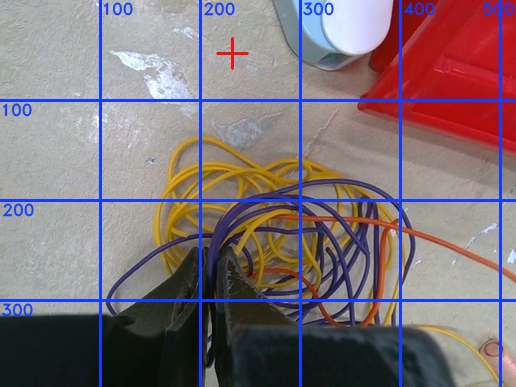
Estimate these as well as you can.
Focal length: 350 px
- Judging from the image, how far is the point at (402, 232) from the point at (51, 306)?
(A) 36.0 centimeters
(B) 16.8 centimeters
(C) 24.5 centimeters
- (B) 16.8 centimeters
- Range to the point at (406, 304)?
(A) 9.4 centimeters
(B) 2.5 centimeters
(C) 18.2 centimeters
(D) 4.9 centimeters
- (C) 18.2 centimeters
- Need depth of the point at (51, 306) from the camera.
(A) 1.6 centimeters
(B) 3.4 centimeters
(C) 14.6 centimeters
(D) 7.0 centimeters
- (C) 14.6 centimeters
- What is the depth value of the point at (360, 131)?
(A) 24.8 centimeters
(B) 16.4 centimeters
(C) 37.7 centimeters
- (B) 16.4 centimeters
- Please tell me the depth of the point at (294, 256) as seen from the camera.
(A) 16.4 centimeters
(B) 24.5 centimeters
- (A) 16.4 centimeters
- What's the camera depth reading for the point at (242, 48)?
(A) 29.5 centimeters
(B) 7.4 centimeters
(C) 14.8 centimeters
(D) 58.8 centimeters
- (C) 14.8 centimeters
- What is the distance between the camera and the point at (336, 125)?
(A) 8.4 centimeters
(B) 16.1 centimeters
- (B) 16.1 centimeters
